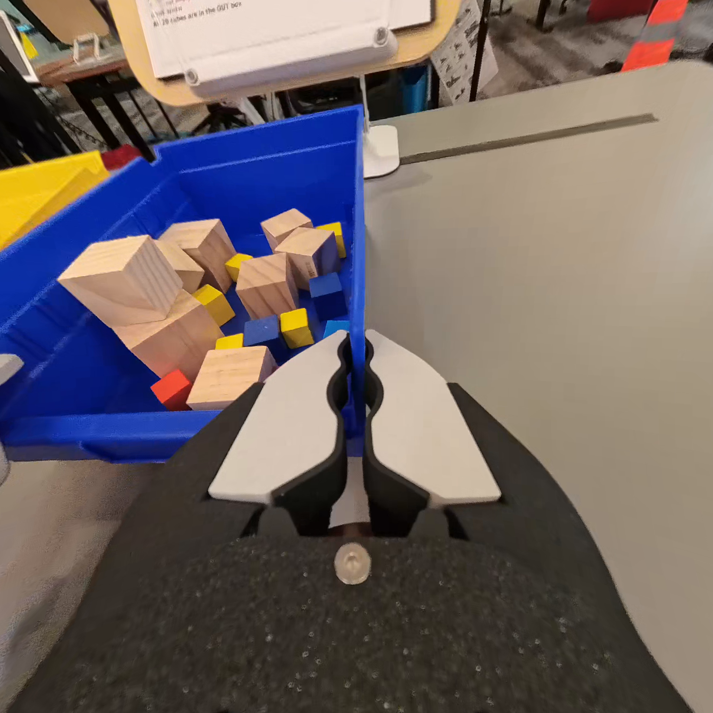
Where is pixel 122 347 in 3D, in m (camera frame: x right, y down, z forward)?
(-0.182, -0.007, 0.232)

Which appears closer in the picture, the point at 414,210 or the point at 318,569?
the point at 318,569

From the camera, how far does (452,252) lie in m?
0.288

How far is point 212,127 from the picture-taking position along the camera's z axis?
2438mm

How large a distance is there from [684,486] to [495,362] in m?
0.111

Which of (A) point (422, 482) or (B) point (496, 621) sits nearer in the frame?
(B) point (496, 621)

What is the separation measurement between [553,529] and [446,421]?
0.032 meters

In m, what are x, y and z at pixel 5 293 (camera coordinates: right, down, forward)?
(-0.200, -0.036, 0.170)

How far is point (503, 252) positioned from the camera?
0.276 metres

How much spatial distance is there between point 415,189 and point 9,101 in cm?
140.4

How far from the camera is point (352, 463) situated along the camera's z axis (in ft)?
0.619

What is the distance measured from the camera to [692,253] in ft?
0.785

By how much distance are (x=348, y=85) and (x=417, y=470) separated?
177.1 cm

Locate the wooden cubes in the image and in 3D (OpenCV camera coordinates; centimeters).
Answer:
(123,277), at (-12.9, -4.4, 16.6)

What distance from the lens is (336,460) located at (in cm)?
7.1

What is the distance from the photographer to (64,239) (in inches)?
8.00

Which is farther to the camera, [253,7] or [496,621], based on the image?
[253,7]

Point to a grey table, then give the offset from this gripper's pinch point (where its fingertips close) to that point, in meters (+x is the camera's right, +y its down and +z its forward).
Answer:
[540, 308], offset (0.145, -0.027, 0.090)

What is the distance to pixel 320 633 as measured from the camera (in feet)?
0.138

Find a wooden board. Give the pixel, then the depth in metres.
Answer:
(437,31), 0.282 metres
